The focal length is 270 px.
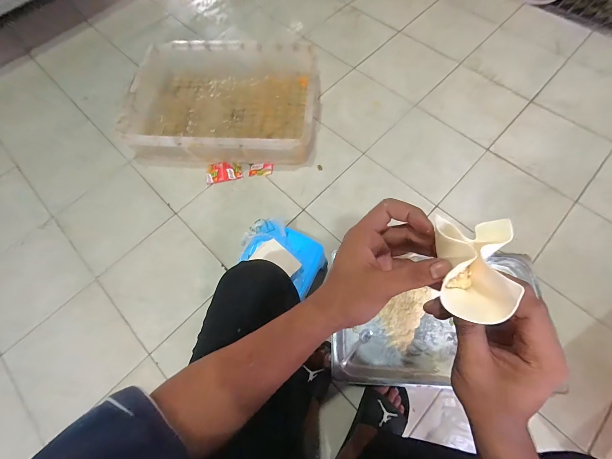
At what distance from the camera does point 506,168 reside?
0.912 m

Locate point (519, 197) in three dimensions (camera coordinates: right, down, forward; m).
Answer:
(0.690, -0.104, 0.870)

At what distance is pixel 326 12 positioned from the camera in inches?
52.27

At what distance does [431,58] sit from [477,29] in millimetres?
292

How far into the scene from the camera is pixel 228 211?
899 millimetres

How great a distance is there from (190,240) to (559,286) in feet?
3.608

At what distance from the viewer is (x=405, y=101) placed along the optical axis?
102.5 cm

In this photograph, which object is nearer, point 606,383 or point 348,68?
point 606,383

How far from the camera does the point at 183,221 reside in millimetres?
892

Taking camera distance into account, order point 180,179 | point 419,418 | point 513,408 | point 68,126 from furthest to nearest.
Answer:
point 68,126 → point 180,179 → point 419,418 → point 513,408

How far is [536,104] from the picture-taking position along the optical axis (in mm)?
996

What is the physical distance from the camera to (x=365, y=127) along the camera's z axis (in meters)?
1.012

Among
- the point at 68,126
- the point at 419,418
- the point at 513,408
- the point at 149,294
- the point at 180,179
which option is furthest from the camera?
the point at 68,126

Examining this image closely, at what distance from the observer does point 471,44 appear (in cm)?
115.9

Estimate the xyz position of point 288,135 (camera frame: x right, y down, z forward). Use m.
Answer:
(-0.064, -0.355, 1.016)

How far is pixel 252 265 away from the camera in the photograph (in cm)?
42.2

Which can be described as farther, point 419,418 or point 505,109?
point 505,109

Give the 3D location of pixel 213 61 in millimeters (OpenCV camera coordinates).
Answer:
(-378, -689, 1103)

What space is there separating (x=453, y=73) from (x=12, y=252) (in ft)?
5.688

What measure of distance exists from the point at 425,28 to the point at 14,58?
188.8 cm

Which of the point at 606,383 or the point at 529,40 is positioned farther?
the point at 529,40

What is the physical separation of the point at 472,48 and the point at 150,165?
1.398 meters

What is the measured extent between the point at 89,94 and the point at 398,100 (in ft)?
4.550
